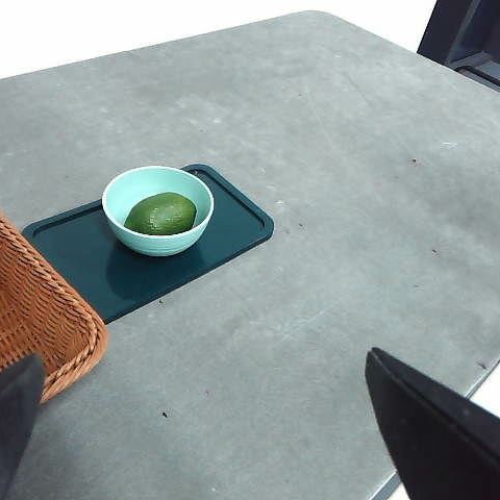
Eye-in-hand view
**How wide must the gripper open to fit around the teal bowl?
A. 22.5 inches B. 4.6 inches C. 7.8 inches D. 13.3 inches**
B. 4.6 inches

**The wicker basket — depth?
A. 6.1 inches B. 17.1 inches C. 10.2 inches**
B. 17.1 inches

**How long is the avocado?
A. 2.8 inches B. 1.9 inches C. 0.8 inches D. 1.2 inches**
A. 2.8 inches

